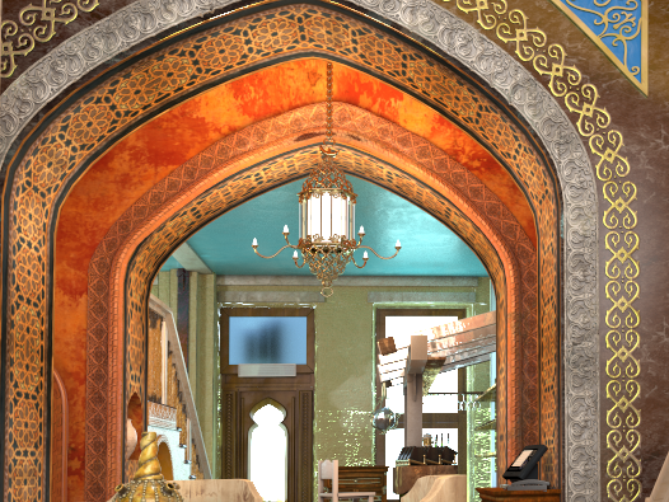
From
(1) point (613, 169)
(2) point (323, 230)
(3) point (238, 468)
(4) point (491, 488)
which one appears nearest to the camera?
(1) point (613, 169)

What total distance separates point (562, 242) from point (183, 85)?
3068 millimetres

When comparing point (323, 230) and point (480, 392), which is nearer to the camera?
point (323, 230)

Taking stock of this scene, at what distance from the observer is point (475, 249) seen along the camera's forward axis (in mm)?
11627

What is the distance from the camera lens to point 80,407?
34.4ft

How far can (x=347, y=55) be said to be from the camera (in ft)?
28.2

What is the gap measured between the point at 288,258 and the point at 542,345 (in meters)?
9.30

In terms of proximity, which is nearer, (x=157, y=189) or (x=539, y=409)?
(x=539, y=409)

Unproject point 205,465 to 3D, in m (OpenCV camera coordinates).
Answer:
(-1.74, 2.97, 15.36)

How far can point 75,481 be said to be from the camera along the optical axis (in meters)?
10.4

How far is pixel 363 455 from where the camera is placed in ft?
58.8

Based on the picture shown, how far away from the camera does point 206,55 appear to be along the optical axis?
8.24m

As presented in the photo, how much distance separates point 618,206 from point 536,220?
115 cm

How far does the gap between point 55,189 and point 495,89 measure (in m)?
3.23

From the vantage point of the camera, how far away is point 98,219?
426 inches

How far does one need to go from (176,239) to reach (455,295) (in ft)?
25.0

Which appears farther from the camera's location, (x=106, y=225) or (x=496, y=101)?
(x=106, y=225)

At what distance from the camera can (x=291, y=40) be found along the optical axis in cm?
848

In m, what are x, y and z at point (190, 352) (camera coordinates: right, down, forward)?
(-2.22, 1.63, 17.82)

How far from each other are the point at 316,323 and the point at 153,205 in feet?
26.0

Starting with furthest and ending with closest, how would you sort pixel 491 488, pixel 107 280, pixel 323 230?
1. pixel 107 280
2. pixel 323 230
3. pixel 491 488

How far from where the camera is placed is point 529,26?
767cm

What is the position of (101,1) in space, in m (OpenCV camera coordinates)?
(-1.48, -1.57, 7.80)
